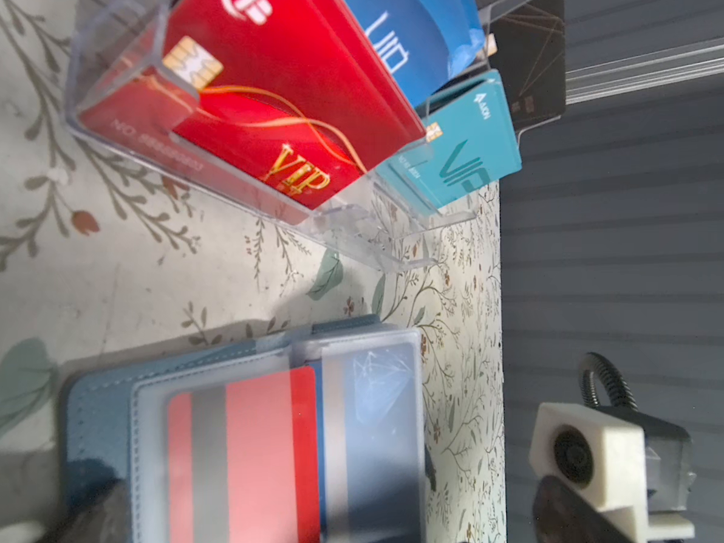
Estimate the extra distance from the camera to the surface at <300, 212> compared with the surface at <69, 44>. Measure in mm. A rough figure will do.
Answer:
64 millimeters
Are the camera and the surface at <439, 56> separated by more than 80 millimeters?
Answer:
yes
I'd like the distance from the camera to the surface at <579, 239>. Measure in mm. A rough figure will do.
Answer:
711 millimeters
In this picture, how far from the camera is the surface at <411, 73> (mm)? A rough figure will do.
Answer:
134 millimeters
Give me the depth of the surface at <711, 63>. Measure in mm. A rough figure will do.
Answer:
652 millimeters
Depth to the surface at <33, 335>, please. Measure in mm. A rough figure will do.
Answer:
81 millimeters
